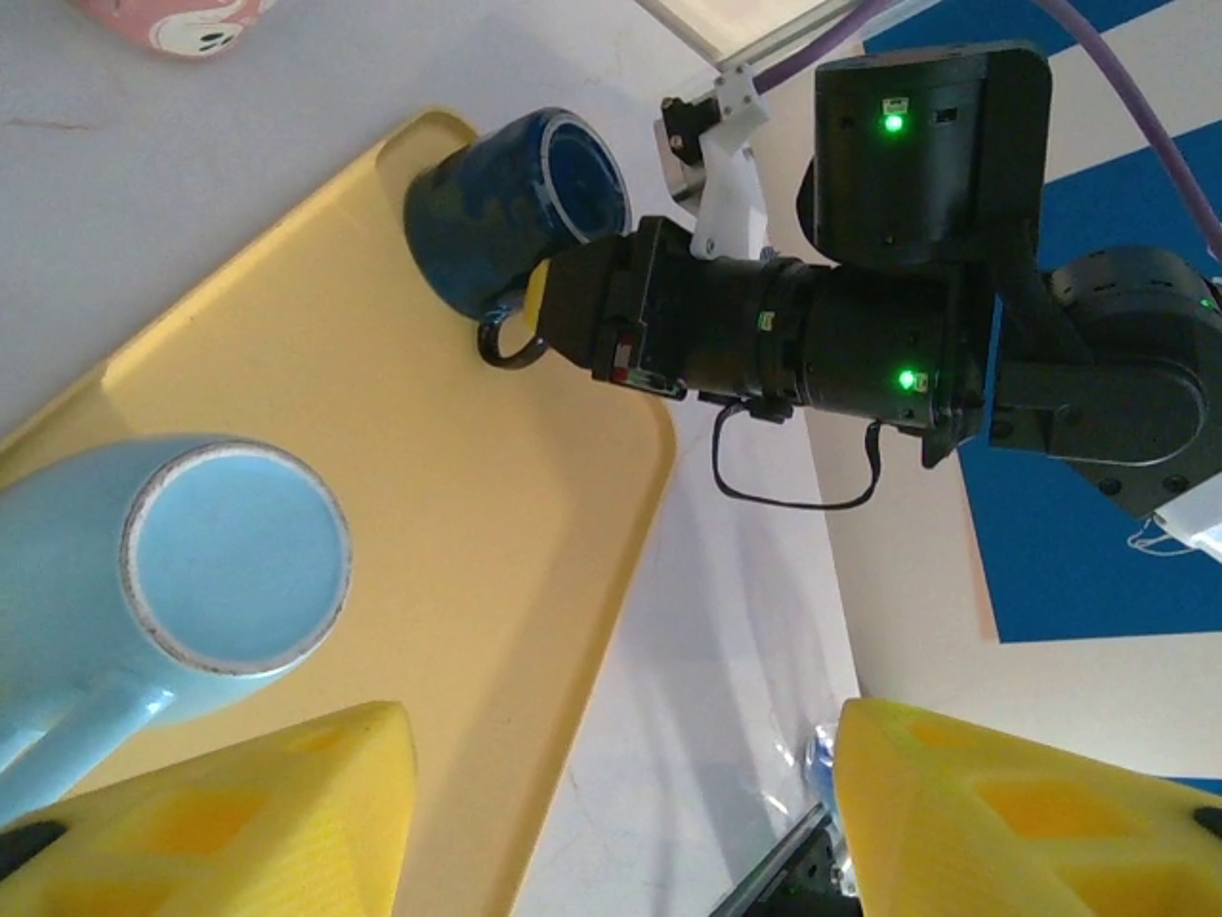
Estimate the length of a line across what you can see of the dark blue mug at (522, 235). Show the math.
Actual span: about 11.2 cm
Opposite edges: (437, 293), (618, 172)
Span in pixels = sqrt((618 - 437)^2 + (293 - 172)^2) = 218 px
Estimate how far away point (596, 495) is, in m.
0.462
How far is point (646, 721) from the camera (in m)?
0.460
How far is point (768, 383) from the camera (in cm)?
28.9
